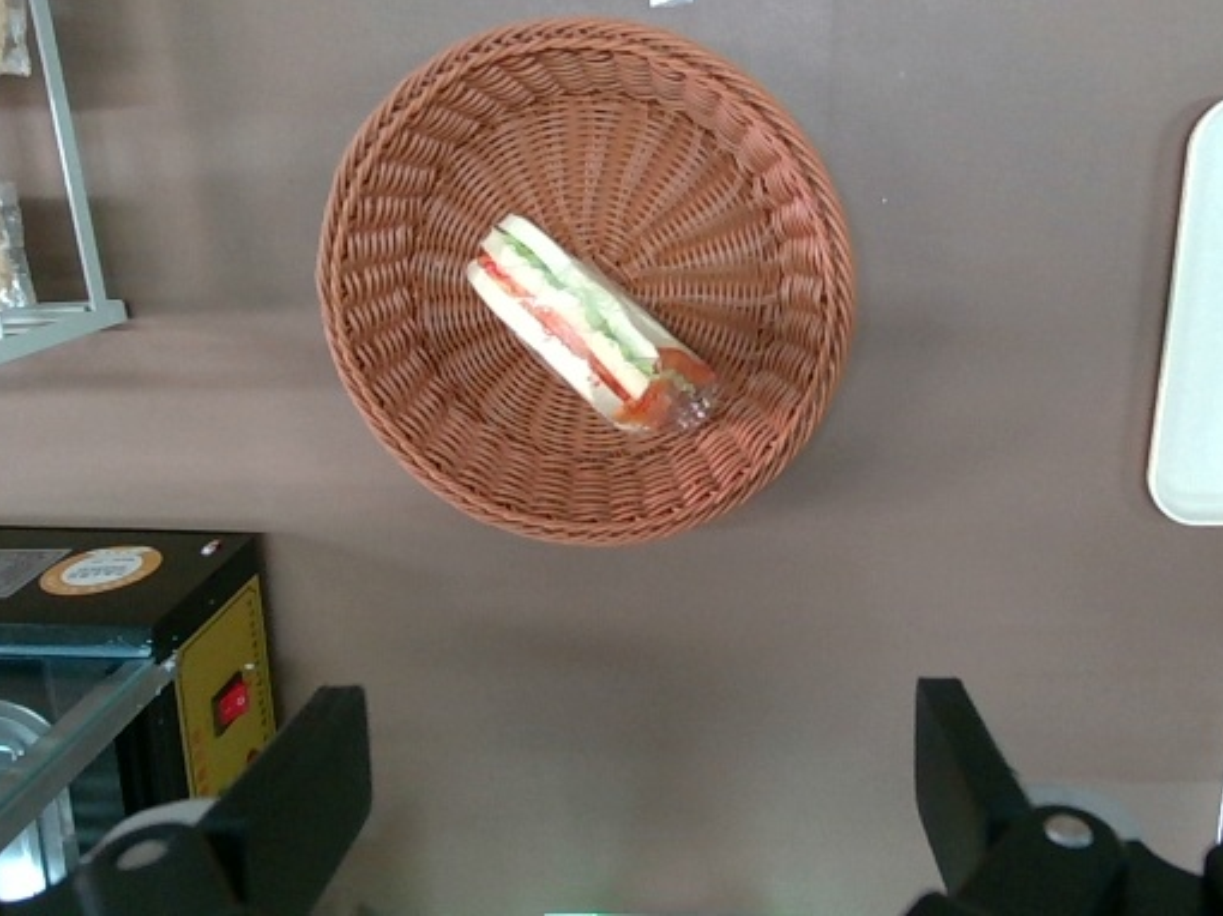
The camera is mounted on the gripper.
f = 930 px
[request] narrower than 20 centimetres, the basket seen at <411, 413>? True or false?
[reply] false
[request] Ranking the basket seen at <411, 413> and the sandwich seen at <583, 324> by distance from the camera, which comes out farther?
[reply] the basket
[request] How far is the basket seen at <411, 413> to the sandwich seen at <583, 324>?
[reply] approx. 14.2 centimetres
